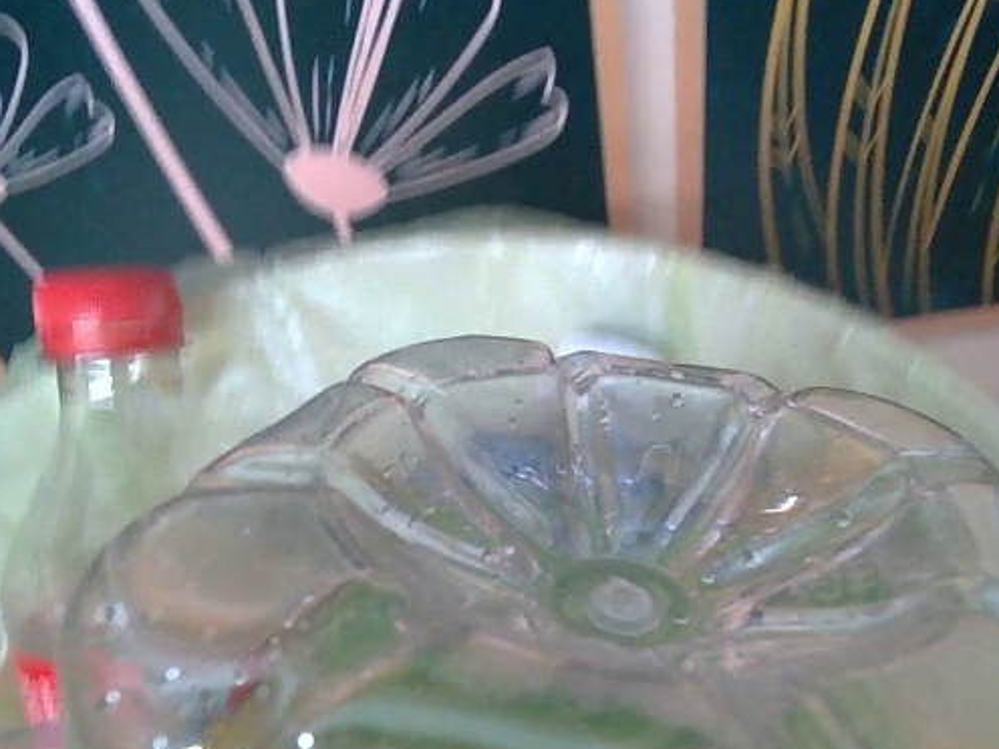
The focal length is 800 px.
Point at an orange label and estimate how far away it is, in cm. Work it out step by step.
Location: (41, 691)
Edge pixels: (34, 656), (46, 722)
Size in pixels = sqrt((46 - 34)^2 + (722 - 656)^2) = 67 px
Real size ≈ 1.5 cm
Depth = focal length * real size / size in pixels = 800 * 1.5 / 67 = 17.9 cm
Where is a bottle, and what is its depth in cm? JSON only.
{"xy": [107, 321], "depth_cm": 17.5}
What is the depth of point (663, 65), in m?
0.314
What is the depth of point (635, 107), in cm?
32.6
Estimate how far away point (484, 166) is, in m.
0.339
